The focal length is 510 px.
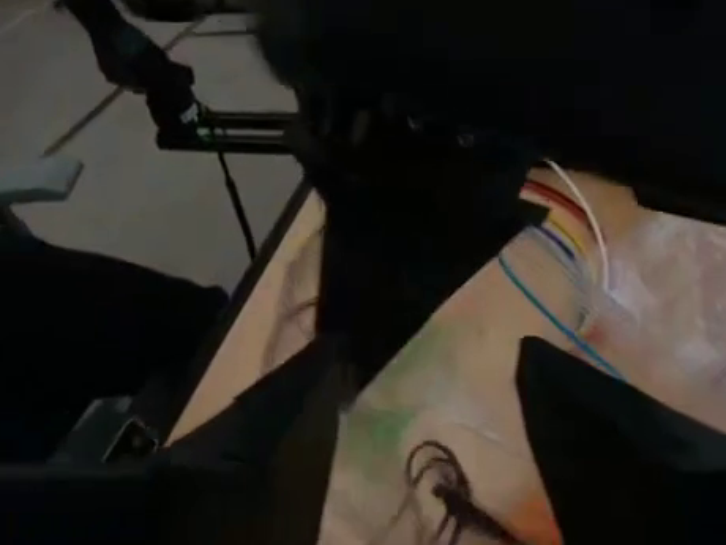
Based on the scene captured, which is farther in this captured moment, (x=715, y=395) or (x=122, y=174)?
(x=122, y=174)

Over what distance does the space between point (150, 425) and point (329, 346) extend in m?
0.38

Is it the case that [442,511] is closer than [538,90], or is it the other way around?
[538,90]

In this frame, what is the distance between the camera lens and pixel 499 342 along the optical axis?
440mm

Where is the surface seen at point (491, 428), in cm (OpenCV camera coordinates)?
(9.9, 12.0, 39.1)

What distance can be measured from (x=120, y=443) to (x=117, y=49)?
1.593ft

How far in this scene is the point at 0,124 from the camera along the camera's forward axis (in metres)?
2.48

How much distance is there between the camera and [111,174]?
6.731 ft

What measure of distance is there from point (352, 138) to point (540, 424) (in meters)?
0.07

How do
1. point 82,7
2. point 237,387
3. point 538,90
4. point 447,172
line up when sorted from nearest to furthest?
point 538,90 < point 447,172 < point 237,387 < point 82,7

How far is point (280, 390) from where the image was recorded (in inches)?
3.12

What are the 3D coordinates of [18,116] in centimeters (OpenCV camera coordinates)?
(-166.7, -75.6, 249.8)

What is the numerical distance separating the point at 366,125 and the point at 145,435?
391 millimetres

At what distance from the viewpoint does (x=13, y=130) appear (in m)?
2.41

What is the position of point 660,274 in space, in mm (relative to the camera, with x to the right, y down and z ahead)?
(266, 1, 449)

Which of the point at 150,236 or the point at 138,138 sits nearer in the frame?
the point at 150,236

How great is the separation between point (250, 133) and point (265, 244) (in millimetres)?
218

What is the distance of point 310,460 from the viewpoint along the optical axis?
0.257 ft

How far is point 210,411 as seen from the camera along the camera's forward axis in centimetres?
44.9

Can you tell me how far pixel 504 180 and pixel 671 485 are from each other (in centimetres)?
6.8

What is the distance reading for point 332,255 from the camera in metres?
0.13

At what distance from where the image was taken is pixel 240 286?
544 mm

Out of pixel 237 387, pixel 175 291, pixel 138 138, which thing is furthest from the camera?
pixel 138 138
